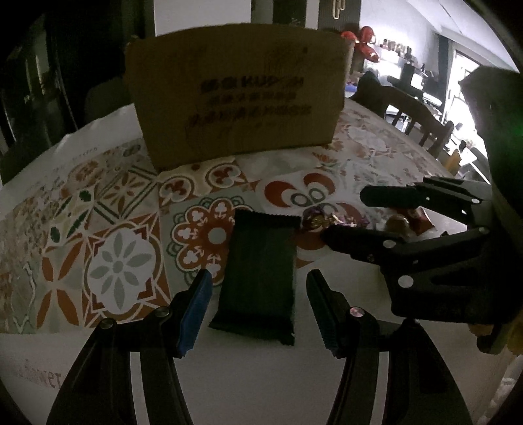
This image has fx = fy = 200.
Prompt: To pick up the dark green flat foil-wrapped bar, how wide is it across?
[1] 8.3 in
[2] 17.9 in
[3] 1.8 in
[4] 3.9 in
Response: 3

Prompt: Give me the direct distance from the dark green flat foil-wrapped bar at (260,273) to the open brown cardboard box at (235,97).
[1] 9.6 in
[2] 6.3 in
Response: 2

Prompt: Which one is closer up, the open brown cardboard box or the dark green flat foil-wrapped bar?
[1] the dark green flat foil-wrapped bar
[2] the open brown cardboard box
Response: 1

